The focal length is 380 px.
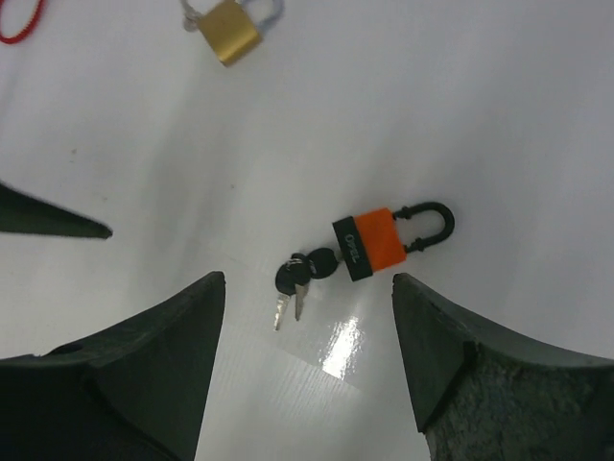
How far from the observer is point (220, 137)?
324 millimetres

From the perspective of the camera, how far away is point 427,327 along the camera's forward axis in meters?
0.103

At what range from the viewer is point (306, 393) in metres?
0.289

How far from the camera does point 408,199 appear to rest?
283 mm

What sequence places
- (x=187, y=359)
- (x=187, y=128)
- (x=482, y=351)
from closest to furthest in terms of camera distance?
(x=482, y=351) < (x=187, y=359) < (x=187, y=128)

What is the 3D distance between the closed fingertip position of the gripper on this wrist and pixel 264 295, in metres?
0.161

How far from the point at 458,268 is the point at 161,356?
0.765 feet

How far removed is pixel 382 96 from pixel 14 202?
0.811 feet

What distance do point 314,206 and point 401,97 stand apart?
0.108 meters

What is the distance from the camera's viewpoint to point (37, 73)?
0.379 metres

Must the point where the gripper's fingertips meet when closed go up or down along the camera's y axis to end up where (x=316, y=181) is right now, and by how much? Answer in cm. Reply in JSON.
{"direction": "up", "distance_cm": 6.1}

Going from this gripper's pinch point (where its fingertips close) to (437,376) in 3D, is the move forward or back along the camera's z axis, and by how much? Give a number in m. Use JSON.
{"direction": "back", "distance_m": 0.055}

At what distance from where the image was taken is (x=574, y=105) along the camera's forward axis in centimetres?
26.2

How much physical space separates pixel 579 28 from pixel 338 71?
0.574 ft

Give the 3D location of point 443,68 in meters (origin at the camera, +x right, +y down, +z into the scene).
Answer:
(0.102, -0.127, 0.285)

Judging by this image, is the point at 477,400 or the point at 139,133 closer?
the point at 477,400

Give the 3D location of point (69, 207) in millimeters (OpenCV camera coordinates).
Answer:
(-230, -26, 356)

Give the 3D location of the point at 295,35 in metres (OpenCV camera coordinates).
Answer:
(-0.013, -0.169, 0.316)

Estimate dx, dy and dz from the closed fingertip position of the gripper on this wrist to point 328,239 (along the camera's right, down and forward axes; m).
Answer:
(0.015, -0.015, 0.146)

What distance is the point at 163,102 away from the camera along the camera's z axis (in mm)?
341

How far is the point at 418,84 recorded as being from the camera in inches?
11.36

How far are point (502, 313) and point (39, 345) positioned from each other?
1.322ft

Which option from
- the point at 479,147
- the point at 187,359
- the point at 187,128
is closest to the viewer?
the point at 187,359

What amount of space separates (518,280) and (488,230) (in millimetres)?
40

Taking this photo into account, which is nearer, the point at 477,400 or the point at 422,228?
the point at 477,400

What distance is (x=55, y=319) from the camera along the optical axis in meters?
0.349

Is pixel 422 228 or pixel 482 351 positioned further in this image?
pixel 422 228
